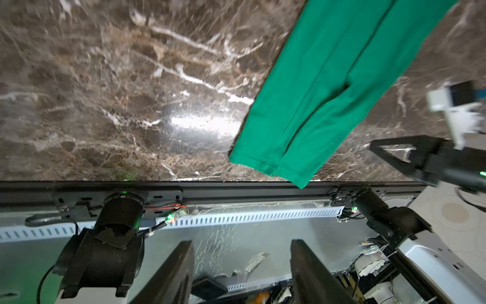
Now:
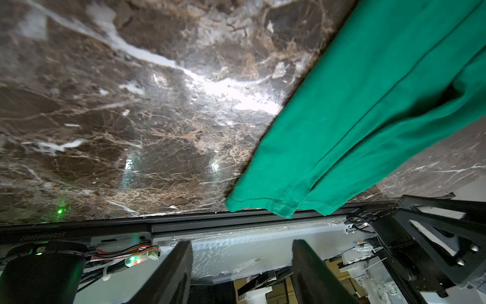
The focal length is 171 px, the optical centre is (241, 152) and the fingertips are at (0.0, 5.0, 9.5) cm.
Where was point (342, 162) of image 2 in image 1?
[300, 131]
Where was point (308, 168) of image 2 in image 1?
[280, 134]
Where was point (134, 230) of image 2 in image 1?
[173, 188]
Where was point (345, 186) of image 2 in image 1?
[310, 158]
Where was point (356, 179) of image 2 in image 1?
[316, 152]
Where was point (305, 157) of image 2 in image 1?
[277, 124]
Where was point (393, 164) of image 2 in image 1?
[337, 140]
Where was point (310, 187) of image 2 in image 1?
[284, 151]
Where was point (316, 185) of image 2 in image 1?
[287, 150]
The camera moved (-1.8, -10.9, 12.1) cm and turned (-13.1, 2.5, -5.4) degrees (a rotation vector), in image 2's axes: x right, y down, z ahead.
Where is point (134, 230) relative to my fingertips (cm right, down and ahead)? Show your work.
Same point in image 1: (173, 188)
Lens distortion: small
With the camera's turn undone = (173, 188) rotated by (13.1, -2.5, 5.4) degrees = (164, 142)
Parallax in y = 142 - 230 = -88 px
Pixels from centre = 142 - 152 = -10 px
Depth = (focal length * move down - pixels from centre * move ahead) / parallax = (171 * (-10.9) - (-10) * 12.1) / (-88) = (-1863.9 - (-121)) / (-88) = -1742.9 / (-88) = 19.8 cm
Right of the camera ~ -12.4 cm
Down from the camera ~ 8.5 cm
From the fingertips = (right, down, depth) - fingertips = (-12.4, 8.5, 19.8) - (0.0, 5.0, 9.5) = (-12.4, 3.5, 10.3) cm
Between the fingers? no
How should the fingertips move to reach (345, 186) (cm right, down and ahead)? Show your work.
Same point in image 1: (310, 158)
Lens distortion: small
With the camera's turn undone = (310, 158) rotated by (13.1, -2.5, 5.4) degrees = (303, 125)
Parallax in y = 125 - 186 = -61 px
Pixels from centre = 125 - 152 = -27 px
Depth = (focal length * move down - pixels from centre * move ahead) / parallax = (171 * (-10.9) - (-27) * 12.1) / (-61) = (-1863.9 - (-326.7)) / (-61) = -1537.2 / (-61) = 25.2 cm
Right of the camera ~ 15.4 cm
Down from the camera ~ 4.7 cm
From the fingertips = (right, down, depth) - fingertips = (15.4, 4.7, 25.2) - (0.0, 5.0, 9.5) = (15.4, -0.3, 15.7) cm
Between the fingers? no
